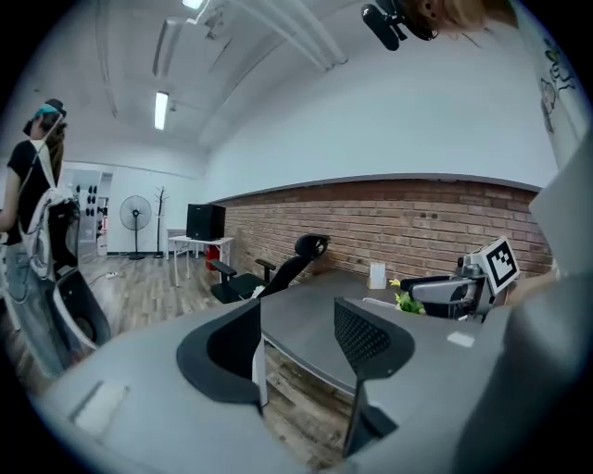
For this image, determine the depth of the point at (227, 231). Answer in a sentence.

The range from the camera to the point at (227, 231) is 2.28 m.

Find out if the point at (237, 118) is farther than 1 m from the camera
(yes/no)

Yes

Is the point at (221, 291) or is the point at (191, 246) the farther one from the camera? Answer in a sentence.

Of the point at (221, 291) and the point at (191, 246), the more distant from the viewpoint is the point at (191, 246).

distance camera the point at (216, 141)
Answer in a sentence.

From the viewpoint of this photo, the point at (216, 141) is 2.73 m away.

